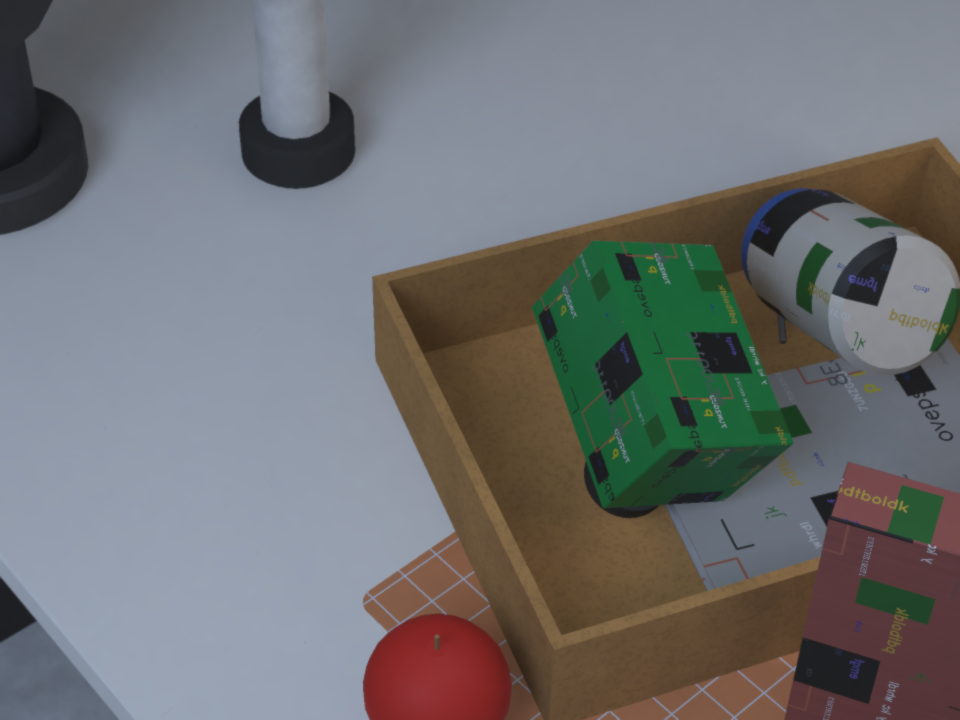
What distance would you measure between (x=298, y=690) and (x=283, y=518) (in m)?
0.125

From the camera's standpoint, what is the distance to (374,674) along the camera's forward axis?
1.021 meters

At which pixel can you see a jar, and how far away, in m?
(852, 279), 1.135 m

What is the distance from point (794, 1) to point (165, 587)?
2.387 feet

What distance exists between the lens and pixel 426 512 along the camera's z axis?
1175 millimetres

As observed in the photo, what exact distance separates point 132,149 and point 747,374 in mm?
525

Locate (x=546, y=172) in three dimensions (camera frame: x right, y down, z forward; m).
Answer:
(0.048, -0.134, 1.395)

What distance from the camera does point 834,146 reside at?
1.419 meters

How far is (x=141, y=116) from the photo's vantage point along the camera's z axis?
1433mm

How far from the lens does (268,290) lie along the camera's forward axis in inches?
51.45

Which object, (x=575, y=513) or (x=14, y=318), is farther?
(x=14, y=318)

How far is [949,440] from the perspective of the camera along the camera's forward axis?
1.196 metres

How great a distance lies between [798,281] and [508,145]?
0.310 m

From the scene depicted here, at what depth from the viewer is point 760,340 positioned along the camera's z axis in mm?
1273

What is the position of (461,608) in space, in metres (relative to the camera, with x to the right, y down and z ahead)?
(-0.011, 0.144, 1.123)

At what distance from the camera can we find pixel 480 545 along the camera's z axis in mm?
1110

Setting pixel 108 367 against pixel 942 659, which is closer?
pixel 942 659

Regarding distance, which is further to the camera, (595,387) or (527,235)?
(527,235)
